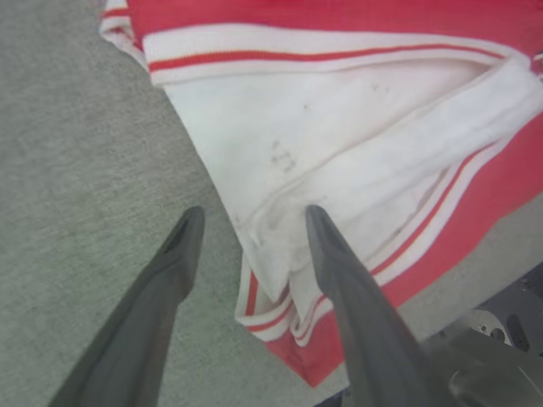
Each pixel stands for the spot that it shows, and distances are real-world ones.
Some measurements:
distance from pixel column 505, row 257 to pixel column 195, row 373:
19.4 centimeters.
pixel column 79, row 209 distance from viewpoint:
11.5 centimeters.
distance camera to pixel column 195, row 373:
12.7 centimeters.
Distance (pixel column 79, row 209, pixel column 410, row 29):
17.1 centimeters.
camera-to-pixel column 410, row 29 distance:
12.6 centimeters.
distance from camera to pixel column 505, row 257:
17.3 centimeters.
